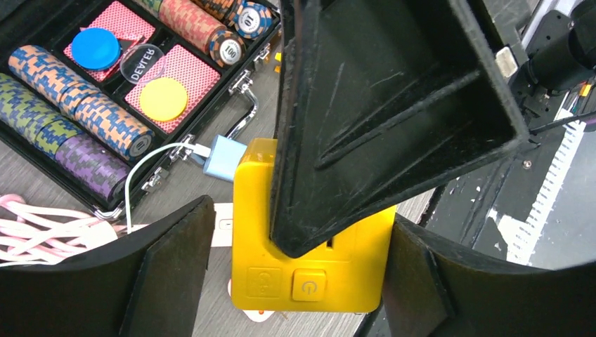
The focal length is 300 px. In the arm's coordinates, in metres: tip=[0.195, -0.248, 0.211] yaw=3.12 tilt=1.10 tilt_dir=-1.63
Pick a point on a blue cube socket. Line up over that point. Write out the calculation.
Blue cube socket: pixel (228, 150)
Spot straight below the gripper: (291, 206)
Offset right in the image ≈ -0.057 m
Offset up in the image ≈ 0.076 m
Image right, in the arm's axes = (cos(yaw), sin(yaw)) = (cos(3.12), sin(3.12)) = (-1.000, 0.022)
Image up, in the arm's axes = (-sin(yaw), cos(yaw)) = (-0.022, -1.000)
Move = offset right × image right + offset up × image up = -0.057 × (-1.000, 0.022) + 0.076 × (-0.022, -1.000) = (0.055, -0.077) m
Goal = tip + move = (0.195, -0.248) + (0.055, -0.077) = (0.250, -0.325) m
Distance to move = √(0.055² + (-0.077)²) = 0.095 m
Lined up before moving (within 0.02 m)? 0.095 ≥ 0.02, so no
